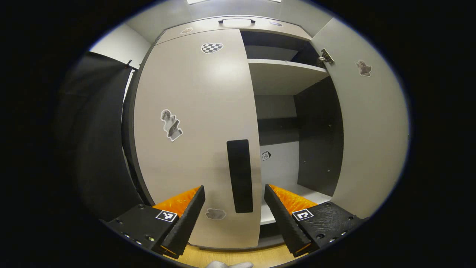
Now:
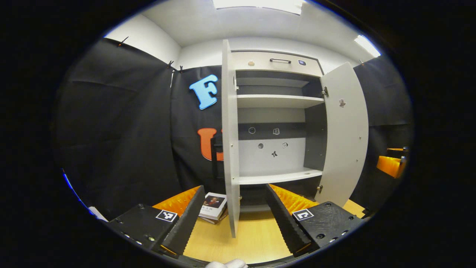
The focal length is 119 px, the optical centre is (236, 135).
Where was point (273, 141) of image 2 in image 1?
hidden
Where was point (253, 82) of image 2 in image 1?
hidden
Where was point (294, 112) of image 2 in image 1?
[278, 103]
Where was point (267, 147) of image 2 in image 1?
hidden
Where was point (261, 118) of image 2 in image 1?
hidden
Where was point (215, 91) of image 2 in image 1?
hidden
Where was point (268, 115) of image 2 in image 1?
hidden
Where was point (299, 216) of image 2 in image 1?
on the gripper
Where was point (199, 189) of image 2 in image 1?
on the gripper
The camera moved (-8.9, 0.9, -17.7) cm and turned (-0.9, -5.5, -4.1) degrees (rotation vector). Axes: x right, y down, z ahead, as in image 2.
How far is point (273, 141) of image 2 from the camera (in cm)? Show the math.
Same point in image 1: hidden, so can't triangulate
Estimated depth ≈ 63.9 cm
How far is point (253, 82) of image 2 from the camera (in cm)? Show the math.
Same point in image 1: hidden, so can't triangulate
Estimated depth ≈ 56.0 cm
